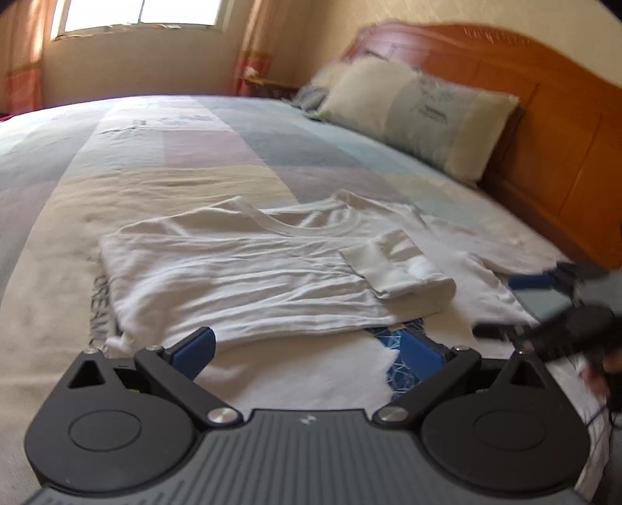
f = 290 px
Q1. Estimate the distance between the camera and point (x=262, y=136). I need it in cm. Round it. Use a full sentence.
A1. From the lens, point (x=262, y=136) is about 62 centimeters away.

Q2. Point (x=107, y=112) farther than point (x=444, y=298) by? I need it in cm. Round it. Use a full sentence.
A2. Compared with point (x=444, y=298), point (x=107, y=112) is farther from the lens by 38 centimeters.

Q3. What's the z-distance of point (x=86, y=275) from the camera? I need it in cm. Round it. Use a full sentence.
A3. The distance from the camera to point (x=86, y=275) comes out to 19 centimeters.

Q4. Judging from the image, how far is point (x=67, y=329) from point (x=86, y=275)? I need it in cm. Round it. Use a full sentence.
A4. The 3D distance between point (x=67, y=329) and point (x=86, y=275) comes to 6 centimeters.

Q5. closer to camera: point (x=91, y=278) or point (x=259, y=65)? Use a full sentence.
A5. Between point (x=91, y=278) and point (x=259, y=65), the lens is nearest to point (x=91, y=278).

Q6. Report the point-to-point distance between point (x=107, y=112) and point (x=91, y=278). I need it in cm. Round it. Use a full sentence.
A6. A string stretched from point (x=107, y=112) to point (x=91, y=278) would measure 79 centimeters.

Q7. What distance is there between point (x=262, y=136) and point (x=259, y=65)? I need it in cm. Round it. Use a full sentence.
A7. distance from point (x=262, y=136) to point (x=259, y=65) is roughly 179 centimeters

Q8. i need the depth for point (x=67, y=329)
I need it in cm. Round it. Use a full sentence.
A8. The distance from the camera to point (x=67, y=329) is 15 centimeters.

